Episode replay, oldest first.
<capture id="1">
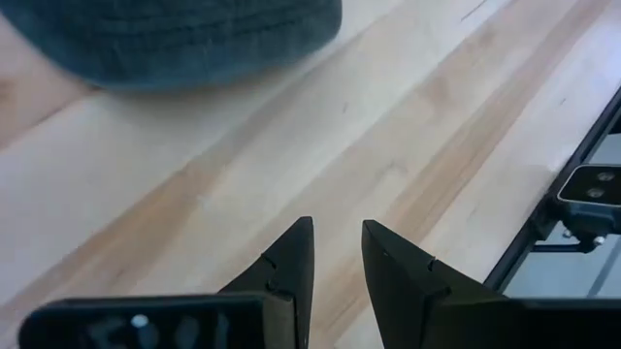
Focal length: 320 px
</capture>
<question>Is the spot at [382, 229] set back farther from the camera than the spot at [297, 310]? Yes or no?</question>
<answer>yes</answer>
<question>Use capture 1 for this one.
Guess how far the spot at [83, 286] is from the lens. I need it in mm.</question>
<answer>around 123 mm</answer>
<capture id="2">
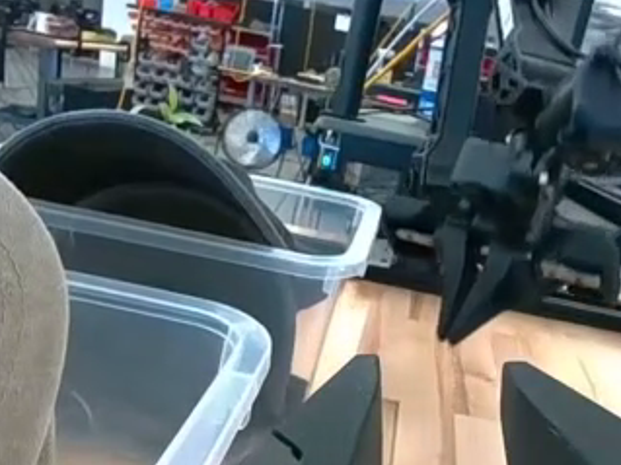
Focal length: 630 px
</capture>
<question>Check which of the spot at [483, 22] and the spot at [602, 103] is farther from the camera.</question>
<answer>the spot at [483, 22]</answer>
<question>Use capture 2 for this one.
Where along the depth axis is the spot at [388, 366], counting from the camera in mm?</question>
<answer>around 560 mm</answer>
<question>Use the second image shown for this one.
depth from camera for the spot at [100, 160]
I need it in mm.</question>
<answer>around 379 mm</answer>
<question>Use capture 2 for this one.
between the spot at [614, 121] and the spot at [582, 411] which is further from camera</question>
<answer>the spot at [614, 121]</answer>
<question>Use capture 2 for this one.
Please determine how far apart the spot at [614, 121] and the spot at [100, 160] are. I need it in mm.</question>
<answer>around 305 mm</answer>
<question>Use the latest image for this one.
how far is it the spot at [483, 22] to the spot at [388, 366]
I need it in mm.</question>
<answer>around 327 mm</answer>
